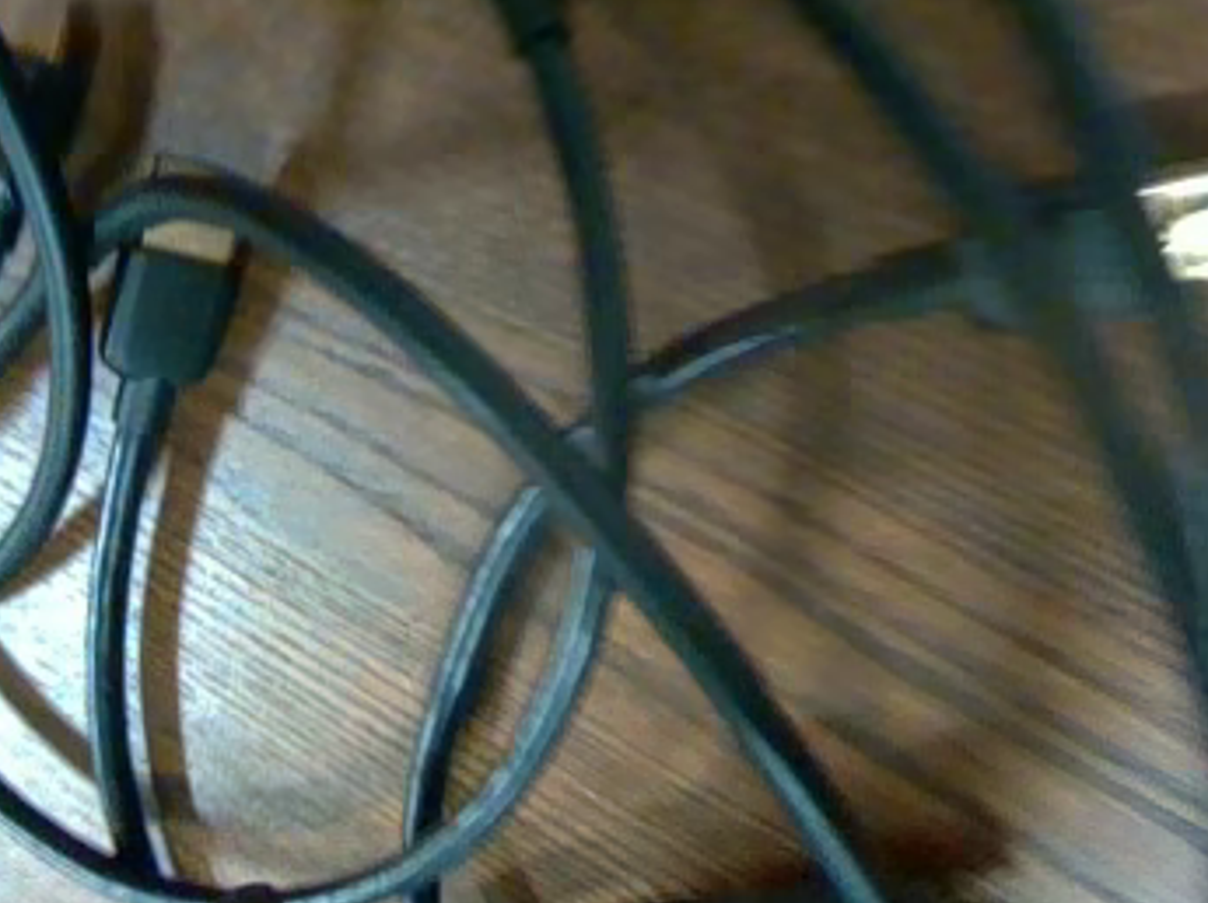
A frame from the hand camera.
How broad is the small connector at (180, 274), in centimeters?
about 1.7 cm
